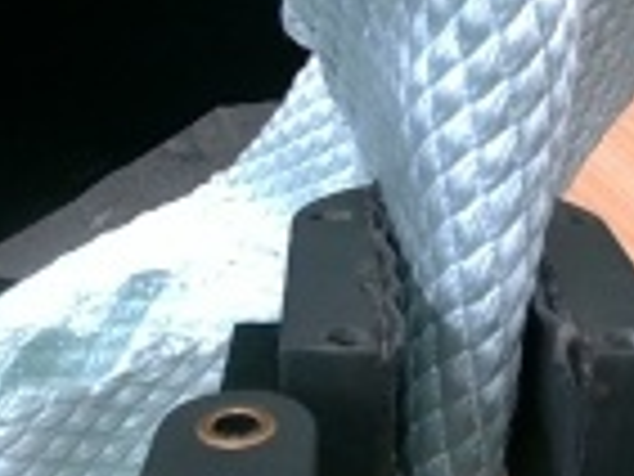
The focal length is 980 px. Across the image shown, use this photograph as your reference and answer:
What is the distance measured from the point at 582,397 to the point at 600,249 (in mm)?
21

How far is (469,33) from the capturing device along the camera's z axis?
80 millimetres

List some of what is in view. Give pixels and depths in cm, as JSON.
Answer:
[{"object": "quilted cloth", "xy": [447, 2], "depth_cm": 8.0}]

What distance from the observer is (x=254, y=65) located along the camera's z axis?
1363 mm

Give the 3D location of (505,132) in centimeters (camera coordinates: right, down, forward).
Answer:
(1.6, -0.9, 8.1)

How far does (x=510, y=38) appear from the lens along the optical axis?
0.079m

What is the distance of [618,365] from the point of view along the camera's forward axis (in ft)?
0.240

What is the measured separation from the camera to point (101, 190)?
1.440 meters

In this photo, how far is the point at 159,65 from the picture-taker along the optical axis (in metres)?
1.308

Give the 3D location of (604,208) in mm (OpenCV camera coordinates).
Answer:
(148, -15, 496)

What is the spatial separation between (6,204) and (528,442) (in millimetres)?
1339

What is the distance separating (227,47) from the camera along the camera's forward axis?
133.0 cm

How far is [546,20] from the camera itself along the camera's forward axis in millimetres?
79
